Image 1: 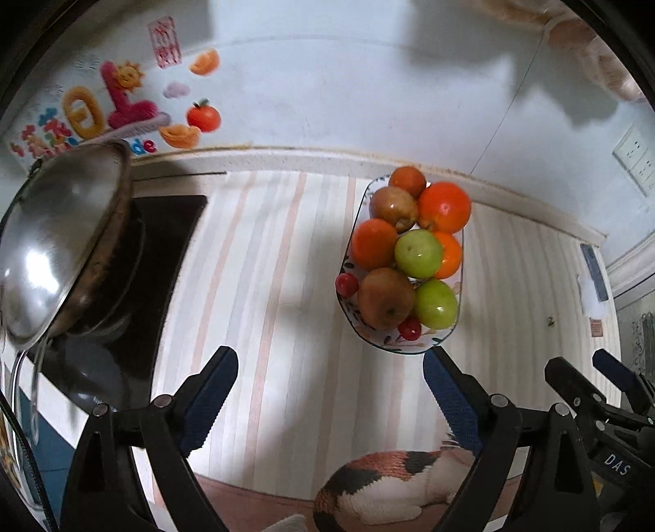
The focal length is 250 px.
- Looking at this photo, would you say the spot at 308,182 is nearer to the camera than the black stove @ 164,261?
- no
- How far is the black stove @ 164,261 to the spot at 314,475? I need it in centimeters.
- 35.5 cm
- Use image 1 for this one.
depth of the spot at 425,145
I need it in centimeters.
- 32.8 cm
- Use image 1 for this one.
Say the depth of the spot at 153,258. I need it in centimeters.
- 31.9 cm
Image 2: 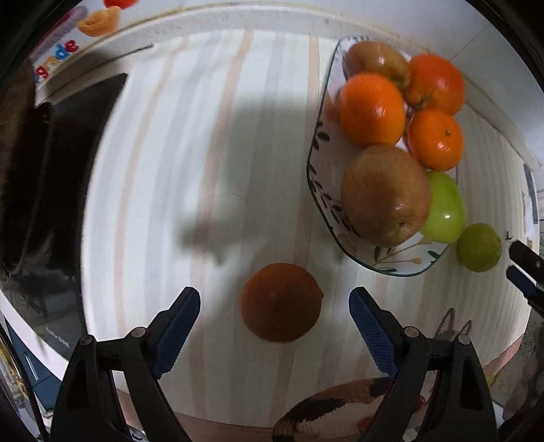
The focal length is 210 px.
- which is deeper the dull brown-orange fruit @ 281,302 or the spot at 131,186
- the spot at 131,186
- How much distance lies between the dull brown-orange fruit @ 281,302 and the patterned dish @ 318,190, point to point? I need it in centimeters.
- 7.9 cm
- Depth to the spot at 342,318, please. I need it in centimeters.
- 16.5 cm
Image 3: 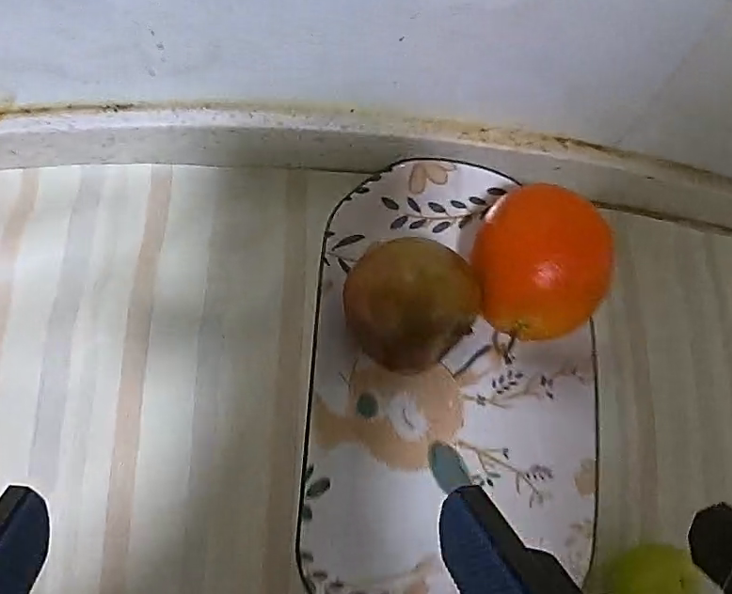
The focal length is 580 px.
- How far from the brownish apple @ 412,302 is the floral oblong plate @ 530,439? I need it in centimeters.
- 11.3 cm
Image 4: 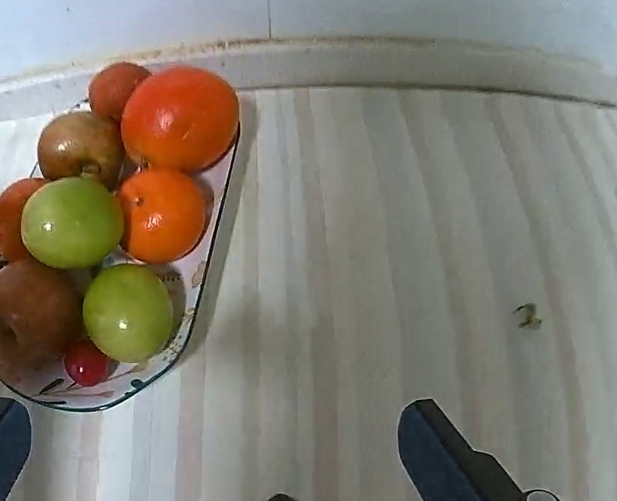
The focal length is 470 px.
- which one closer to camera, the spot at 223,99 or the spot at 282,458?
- the spot at 282,458
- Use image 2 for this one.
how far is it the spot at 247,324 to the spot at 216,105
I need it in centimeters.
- 18.8 cm
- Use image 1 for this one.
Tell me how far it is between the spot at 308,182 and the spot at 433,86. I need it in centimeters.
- 24.7 cm
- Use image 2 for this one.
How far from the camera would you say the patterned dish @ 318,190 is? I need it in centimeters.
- 14.2 cm
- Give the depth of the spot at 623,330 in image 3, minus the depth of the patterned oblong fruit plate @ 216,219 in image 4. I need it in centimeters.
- 5.2 cm
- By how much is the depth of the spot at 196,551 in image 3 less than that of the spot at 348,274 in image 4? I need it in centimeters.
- 6.2 cm
